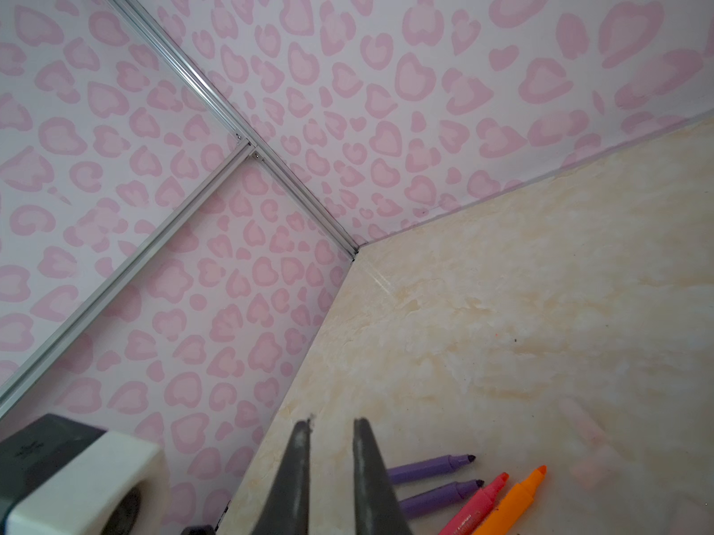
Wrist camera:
### Where along the depth axis is pixel x=262, y=351, counting from the camera? Round it.
about 71 cm

### How far back from the lens is pixel x=190, y=177? Round it.
about 66 cm

### Seen from the camera, which is farther off, pixel x=476, y=21 or pixel x=85, y=148?
pixel x=85, y=148

### Pixel x=122, y=108 — depth? Round it.
about 59 cm

